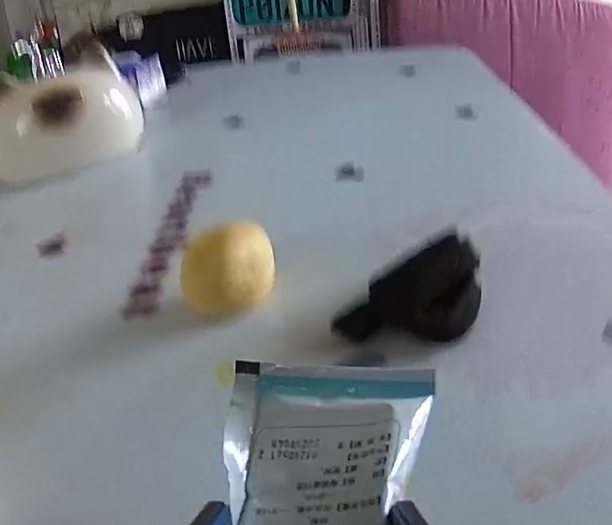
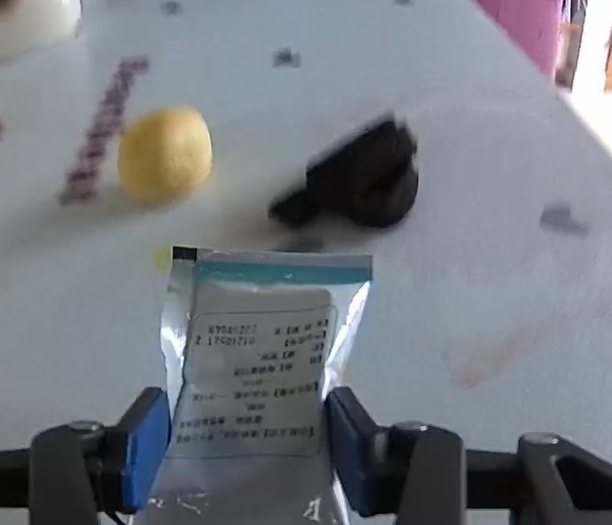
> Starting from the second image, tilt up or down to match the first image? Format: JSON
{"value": "up"}
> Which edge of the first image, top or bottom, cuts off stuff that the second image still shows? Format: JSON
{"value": "bottom"}
